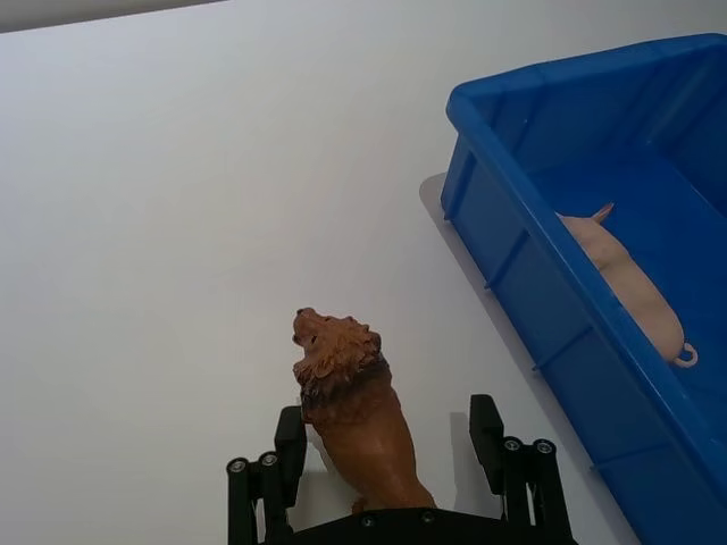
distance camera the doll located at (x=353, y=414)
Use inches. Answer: 6.2 inches
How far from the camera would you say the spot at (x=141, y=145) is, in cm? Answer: 26.6 centimeters
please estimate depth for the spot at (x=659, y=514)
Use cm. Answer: 16.5 centimeters
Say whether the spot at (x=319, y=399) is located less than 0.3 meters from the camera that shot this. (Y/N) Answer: Y
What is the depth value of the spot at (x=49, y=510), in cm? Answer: 16.4 centimeters
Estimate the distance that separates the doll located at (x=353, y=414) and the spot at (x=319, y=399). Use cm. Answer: 1.3 centimeters
